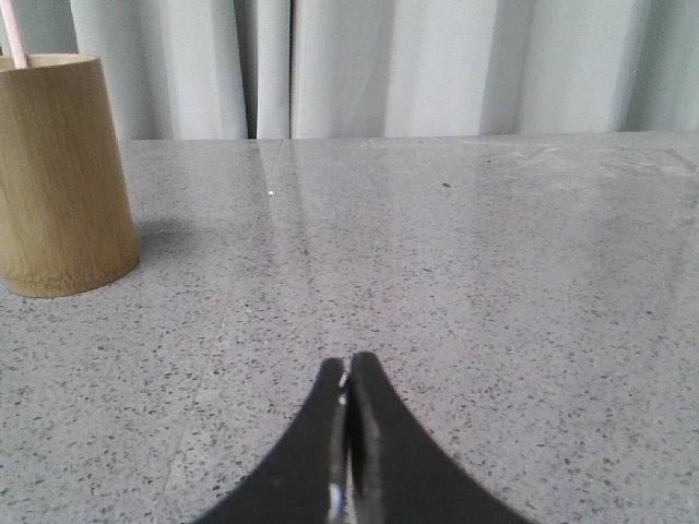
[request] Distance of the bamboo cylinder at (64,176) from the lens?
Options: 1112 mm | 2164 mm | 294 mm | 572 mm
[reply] 294 mm
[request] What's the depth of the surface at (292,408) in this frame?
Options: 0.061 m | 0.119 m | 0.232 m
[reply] 0.232 m
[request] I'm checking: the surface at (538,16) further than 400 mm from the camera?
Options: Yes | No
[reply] Yes
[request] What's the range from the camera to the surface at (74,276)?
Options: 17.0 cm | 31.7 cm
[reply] 31.7 cm
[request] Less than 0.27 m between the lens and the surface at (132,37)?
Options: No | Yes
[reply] No
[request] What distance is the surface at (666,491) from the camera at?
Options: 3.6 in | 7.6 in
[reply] 7.6 in
